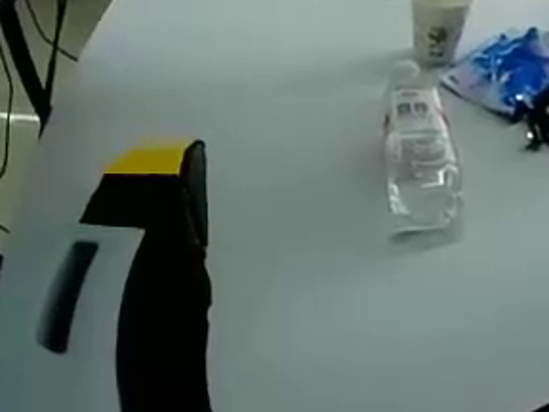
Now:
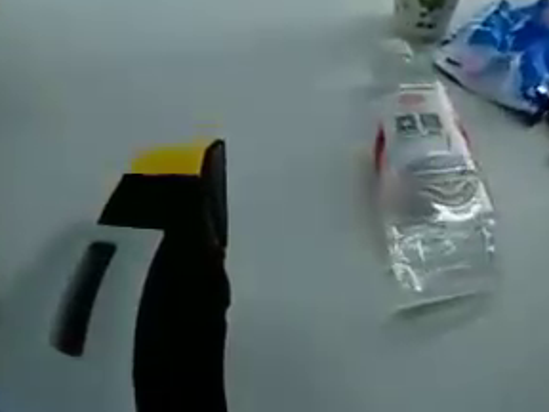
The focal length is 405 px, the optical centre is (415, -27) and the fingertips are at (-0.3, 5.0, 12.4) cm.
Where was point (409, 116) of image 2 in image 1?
[406, 104]
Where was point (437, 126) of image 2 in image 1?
[424, 110]
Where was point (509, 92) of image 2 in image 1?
[493, 99]
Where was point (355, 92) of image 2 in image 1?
[372, 102]
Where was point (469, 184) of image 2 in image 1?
[440, 145]
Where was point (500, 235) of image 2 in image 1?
[472, 193]
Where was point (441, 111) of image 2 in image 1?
[429, 102]
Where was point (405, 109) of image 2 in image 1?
[403, 100]
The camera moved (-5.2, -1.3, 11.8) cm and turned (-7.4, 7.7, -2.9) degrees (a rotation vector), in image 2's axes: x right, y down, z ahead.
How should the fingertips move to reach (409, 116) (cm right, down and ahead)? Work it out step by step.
Match in image 1: (406, 104)
Lens distortion: small
Corrected for the turn = (406, 104) rotated by (7.4, -7.7, 2.9) degrees = (347, 48)
Parallax in y = 48 - 116 = -68 px
Pixels from centre = 48 - (-27) = 75 px
Depth = (focal length * move down - pixels from centre * move ahead) / parallax = (405 * (-1.3) - 75 * 11.8) / (-68) = (-526.5 - 885) / (-68) = -1411.5 / (-68) = 20.8 cm
Right of the camera ~ -0.3 cm
Down from the camera ~ 7.6 cm
Offset = (right, down, depth) - fingertips = (-0.3, 7.6, 20.8) - (-0.3, 5.0, 12.4) = (0.0, 2.6, 8.4) cm
Would closing now pinch that exact spot? no
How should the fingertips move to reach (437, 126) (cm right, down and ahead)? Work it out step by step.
Match in image 1: (424, 110)
Lens distortion: small
Corrected for the turn = (424, 110) rotated by (7.4, -7.7, 2.9) degrees = (364, 53)
Parallax in x = 364 - 437 = -73 px
Pixels from centre = 364 - 415 = -51 px
Depth = (focal length * move right - pixels from centre * move ahead) / parallax = (405 * (-5.2) - (-51) * 11.8) / (-73) = (-2106 - (-601.8)) / (-73) = -1504.2 / (-73) = 20.6 cm
Right of the camera ~ 1.2 cm
Down from the camera ~ 8.3 cm
Offset = (right, down, depth) - fingertips = (1.2, 8.3, 20.6) - (-0.3, 5.0, 12.4) = (1.5, 3.3, 8.2) cm
Would closing now pinch that exact spot? no
